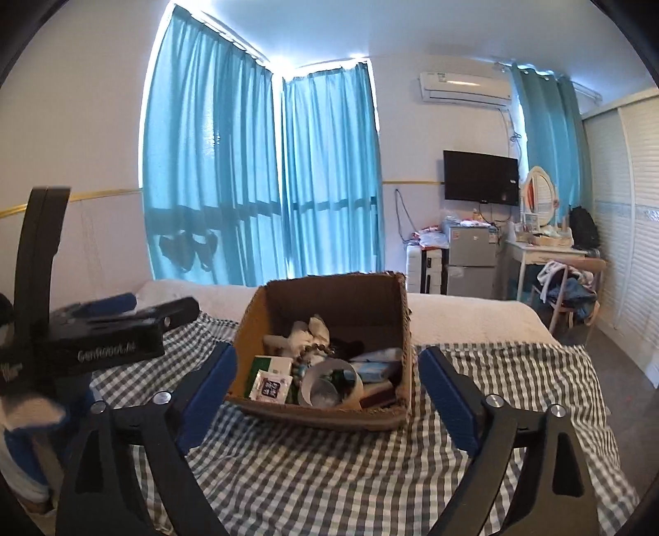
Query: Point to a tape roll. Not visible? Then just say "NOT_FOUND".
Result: <330, 382>
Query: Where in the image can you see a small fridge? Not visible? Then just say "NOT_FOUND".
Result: <472, 252>
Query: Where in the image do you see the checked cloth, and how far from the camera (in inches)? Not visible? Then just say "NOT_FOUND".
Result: <515, 371>, 13.8 inches
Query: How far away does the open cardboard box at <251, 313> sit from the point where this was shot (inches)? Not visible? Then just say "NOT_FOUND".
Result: about 17.1 inches
